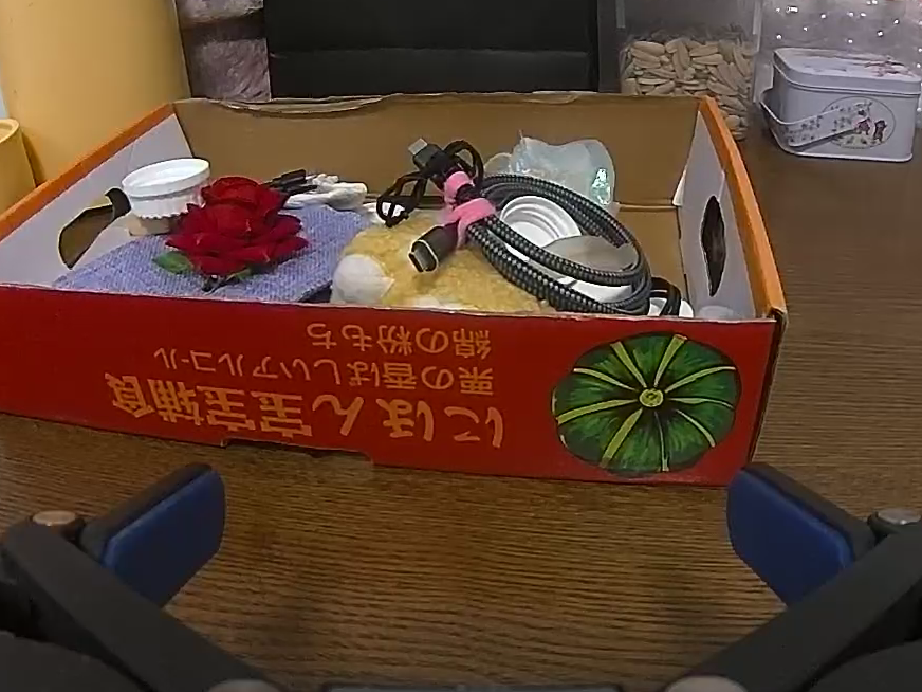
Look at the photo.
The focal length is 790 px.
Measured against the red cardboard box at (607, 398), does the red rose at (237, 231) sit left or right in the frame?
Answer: Left
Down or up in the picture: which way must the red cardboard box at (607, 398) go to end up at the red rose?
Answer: Up
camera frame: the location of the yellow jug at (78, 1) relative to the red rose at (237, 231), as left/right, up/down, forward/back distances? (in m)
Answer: Left: 0.158 m; up: 0.160 m; forward: 0.121 m
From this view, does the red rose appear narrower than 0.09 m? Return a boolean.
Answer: True
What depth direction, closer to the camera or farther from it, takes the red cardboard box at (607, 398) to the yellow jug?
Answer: Farther
